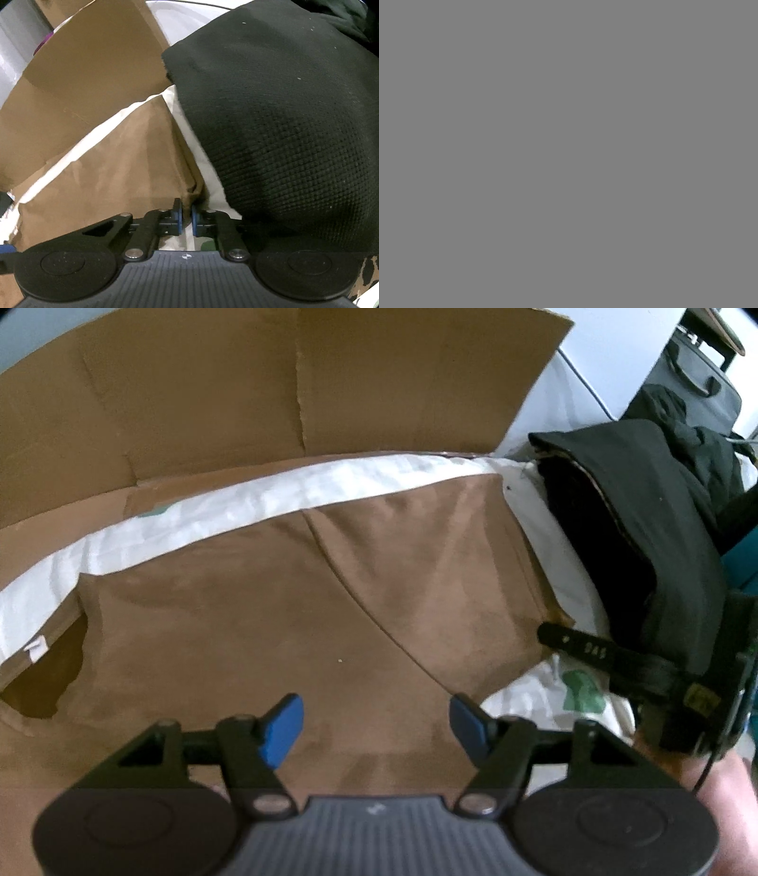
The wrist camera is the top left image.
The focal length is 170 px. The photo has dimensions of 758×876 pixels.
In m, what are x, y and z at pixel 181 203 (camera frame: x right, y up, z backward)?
(-0.003, -0.032, -0.123)

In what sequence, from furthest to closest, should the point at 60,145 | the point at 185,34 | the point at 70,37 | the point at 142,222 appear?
the point at 60,145
the point at 185,34
the point at 70,37
the point at 142,222

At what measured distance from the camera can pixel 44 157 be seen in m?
0.343

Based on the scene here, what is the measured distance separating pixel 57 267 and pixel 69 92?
30.8 centimetres

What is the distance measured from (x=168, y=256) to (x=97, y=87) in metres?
0.296

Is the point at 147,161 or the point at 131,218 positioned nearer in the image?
the point at 131,218

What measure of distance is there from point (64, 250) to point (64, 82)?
0.968ft

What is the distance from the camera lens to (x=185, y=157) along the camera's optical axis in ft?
0.575

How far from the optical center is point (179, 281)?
0.140 feet

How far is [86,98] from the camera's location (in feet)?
0.872

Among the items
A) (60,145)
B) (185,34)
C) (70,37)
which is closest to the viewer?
(70,37)

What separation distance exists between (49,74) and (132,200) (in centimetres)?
25.9

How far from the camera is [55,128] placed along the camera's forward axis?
11.59 inches

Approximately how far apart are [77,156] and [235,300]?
12.68 inches

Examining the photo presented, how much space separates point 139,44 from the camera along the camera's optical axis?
0.218 m

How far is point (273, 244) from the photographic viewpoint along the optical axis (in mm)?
55

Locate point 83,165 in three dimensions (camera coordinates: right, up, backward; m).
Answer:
(-0.164, -0.010, -0.243)

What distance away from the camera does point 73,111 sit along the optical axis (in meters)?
0.277

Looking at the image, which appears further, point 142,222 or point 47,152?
point 47,152

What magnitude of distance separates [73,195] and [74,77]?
195 millimetres

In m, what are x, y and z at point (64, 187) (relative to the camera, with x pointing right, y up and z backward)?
(-0.203, -0.048, -0.236)

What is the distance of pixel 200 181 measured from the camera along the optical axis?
0.155m
